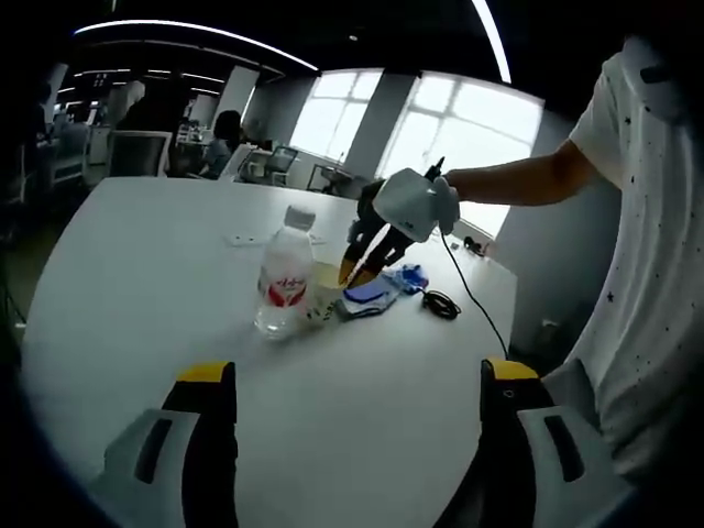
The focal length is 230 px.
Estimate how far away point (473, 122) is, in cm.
214.2
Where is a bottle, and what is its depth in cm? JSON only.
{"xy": [287, 264], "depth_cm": 24.3}
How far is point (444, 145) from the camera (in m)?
2.415
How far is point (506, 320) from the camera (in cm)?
65.5
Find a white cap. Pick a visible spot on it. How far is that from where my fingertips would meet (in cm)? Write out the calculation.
Where the fingertips would meet: pixel (354, 351), depth ≈ 12.4 cm
White cap: pixel (299, 217), depth ≈ 23.3 cm
Forward = object depth - fingertip depth = 23.3 - 12.4 = 10.9 cm
Right of the fingertips ≈ -5.8 cm
Down from the fingertips ≈ -9.7 cm
Total distance = √(forward² + right² + down²) = √(10.9² + (-5.8)² + (-9.7)²) = 15.7 cm
